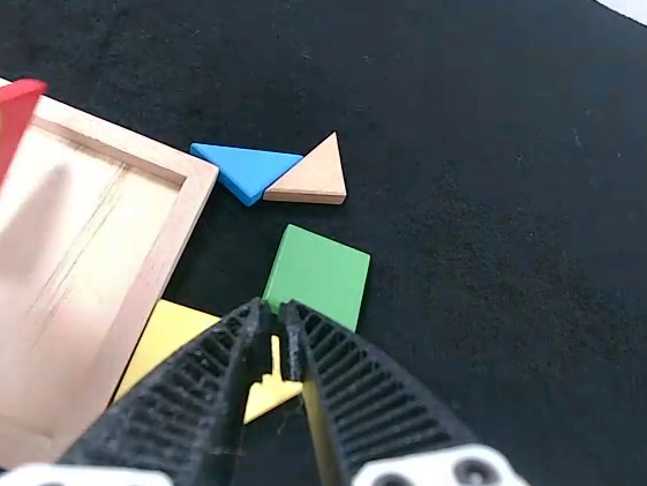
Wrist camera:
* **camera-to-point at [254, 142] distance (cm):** 22
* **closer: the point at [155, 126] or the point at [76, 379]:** point at [76, 379]
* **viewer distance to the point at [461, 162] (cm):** 25
